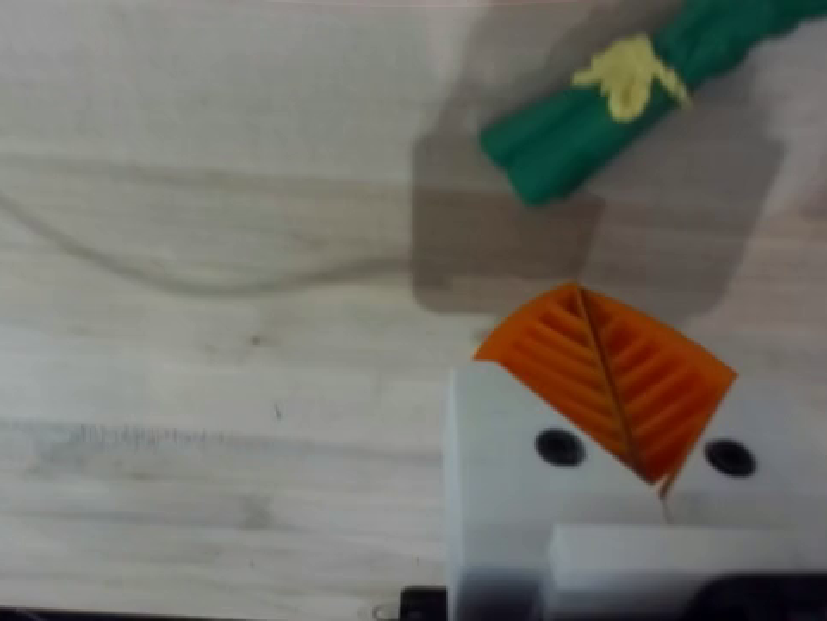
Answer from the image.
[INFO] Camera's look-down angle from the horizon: 48°
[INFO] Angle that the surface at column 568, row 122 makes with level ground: 37°
